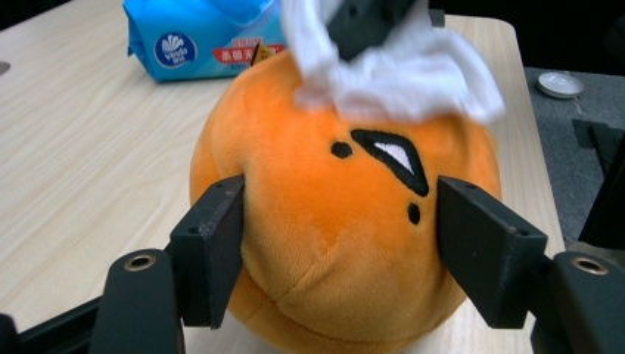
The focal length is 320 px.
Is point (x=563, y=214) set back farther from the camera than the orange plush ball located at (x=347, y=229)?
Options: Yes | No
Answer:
Yes
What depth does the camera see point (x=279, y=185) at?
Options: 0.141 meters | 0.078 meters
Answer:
0.078 meters
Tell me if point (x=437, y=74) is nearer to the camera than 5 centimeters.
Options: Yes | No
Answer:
No
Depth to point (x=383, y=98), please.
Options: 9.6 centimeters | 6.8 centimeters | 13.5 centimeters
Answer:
9.6 centimeters
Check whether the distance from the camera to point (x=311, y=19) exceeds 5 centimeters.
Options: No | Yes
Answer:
Yes
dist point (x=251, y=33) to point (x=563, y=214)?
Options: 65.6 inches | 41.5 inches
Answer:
41.5 inches
